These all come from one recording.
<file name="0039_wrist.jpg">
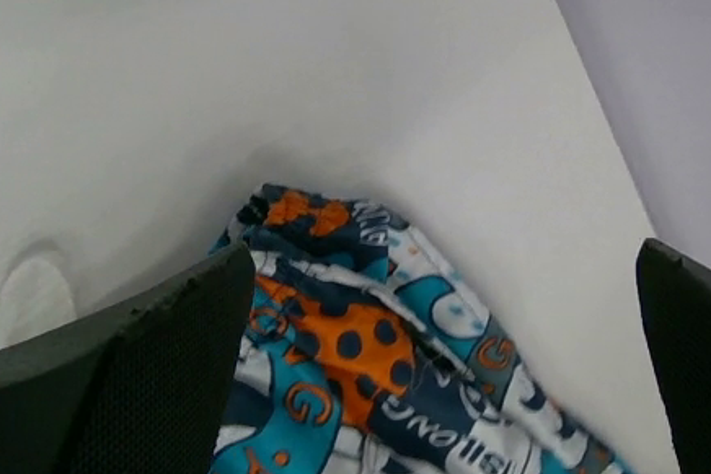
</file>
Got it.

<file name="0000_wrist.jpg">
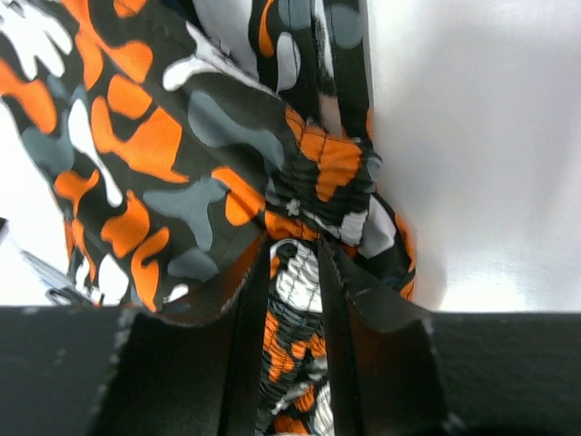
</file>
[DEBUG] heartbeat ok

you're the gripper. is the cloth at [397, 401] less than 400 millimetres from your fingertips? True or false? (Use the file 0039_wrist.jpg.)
true

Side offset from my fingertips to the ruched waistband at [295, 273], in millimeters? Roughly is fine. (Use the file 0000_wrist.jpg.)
right by 4 millimetres

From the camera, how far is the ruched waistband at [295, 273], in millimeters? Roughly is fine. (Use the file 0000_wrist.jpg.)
137 millimetres

